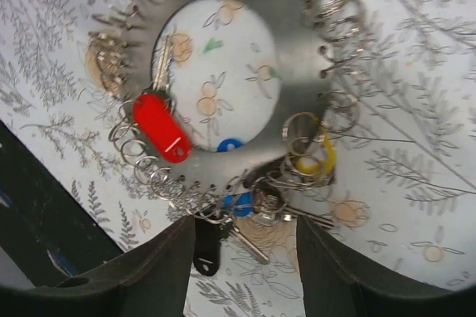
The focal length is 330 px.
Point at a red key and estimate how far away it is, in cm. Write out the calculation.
Pixel: (152, 115)
Opposite edges: (140, 95), (184, 159)
Apparent size = √((184 − 140)² + (159 − 95)²) = 78 px
Actual size ≈ 4.9 cm
Distance from the camera = focal length × actual size / apparent size = 330 × 4.9 / 78 = 20.7 cm
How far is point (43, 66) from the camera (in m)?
0.242
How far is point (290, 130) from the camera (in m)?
0.178
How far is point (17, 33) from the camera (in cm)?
24.4
